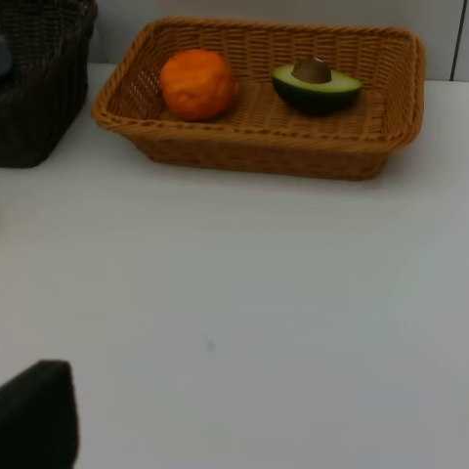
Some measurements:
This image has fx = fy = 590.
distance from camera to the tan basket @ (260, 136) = 497 mm.
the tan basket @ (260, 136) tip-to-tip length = 295 mm.
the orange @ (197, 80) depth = 563 mm.
